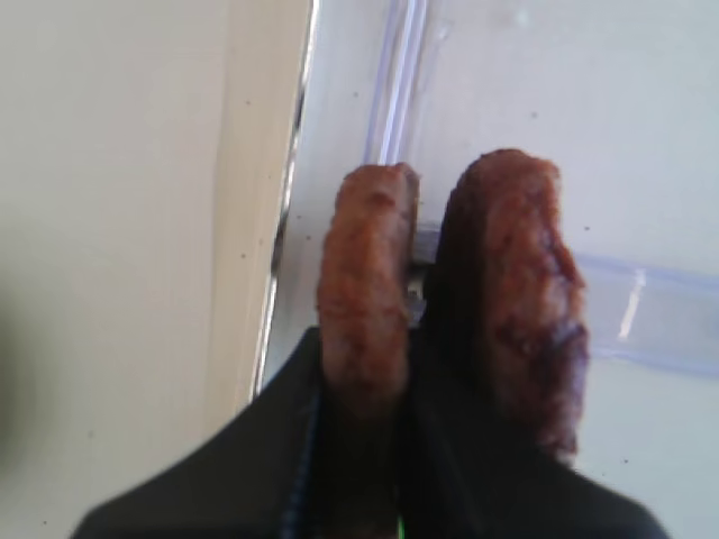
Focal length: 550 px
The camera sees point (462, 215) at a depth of 12.7 cm.
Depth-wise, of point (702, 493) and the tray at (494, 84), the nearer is the tray at (494, 84).
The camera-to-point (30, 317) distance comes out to 18.6 cm.
